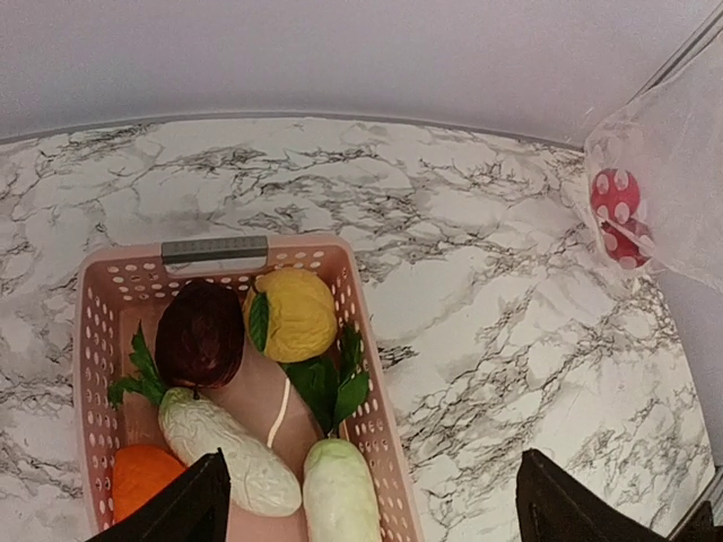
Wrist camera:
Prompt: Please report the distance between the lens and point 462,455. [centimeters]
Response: 33.3 cm

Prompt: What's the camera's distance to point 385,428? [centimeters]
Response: 24.7 cm

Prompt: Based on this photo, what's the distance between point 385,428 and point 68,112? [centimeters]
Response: 50.6 cm

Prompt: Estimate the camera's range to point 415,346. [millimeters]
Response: 370 mm

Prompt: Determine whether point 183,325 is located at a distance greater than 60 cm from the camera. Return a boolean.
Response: False

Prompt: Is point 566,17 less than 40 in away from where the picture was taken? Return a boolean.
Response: True

